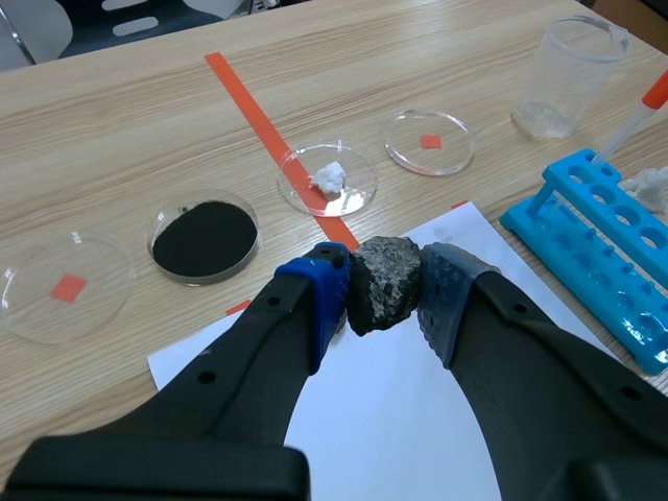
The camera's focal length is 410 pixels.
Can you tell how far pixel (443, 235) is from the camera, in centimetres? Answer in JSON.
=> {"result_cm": 35}
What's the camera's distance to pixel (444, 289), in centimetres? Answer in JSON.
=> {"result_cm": 13}
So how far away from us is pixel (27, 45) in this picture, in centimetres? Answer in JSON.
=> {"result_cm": 85}
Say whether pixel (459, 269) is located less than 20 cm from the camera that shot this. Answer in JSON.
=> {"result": true}
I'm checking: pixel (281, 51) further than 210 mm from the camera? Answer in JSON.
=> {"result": true}
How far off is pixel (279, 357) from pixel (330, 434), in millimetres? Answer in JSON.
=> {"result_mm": 187}
